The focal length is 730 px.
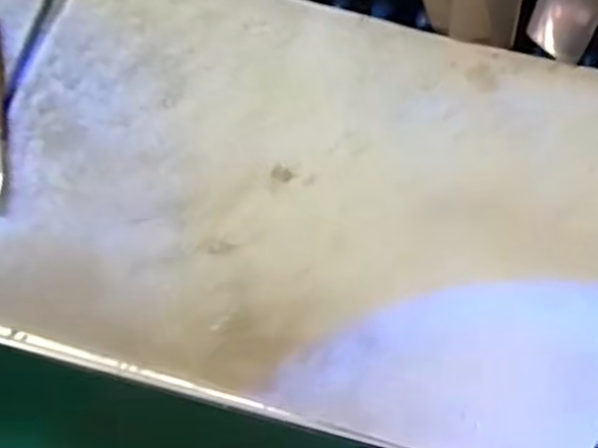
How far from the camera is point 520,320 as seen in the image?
18.12 inches

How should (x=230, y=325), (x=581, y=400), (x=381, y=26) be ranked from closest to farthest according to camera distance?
(x=581, y=400) → (x=230, y=325) → (x=381, y=26)

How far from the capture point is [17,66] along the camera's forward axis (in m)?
0.66

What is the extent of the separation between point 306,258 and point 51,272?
0.577ft

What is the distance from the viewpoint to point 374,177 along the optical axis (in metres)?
0.53

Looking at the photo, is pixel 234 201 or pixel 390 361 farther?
pixel 234 201

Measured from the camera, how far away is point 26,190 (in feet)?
1.99

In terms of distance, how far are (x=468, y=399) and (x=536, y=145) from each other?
0.18m

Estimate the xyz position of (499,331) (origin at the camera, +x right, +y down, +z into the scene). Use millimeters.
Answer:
(130, 69, 461)

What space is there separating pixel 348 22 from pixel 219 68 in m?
0.10

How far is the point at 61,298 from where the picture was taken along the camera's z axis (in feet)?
1.86

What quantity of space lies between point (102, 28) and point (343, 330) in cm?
31.8

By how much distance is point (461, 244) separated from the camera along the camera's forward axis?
1.602 ft

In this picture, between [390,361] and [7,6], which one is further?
[7,6]

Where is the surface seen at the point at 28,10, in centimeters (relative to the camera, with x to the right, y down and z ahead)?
(-19.6, -16.1, 68.2)

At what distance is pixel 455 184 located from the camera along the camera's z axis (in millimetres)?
501

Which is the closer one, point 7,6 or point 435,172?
point 435,172

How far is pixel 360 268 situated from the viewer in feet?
1.67

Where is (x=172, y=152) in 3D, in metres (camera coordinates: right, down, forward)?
(-0.083, -0.049, 0.590)

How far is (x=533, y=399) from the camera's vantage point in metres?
0.44

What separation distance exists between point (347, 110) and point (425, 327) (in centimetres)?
17.4

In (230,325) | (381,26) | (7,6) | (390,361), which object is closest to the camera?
(390,361)

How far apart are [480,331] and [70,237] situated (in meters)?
0.30
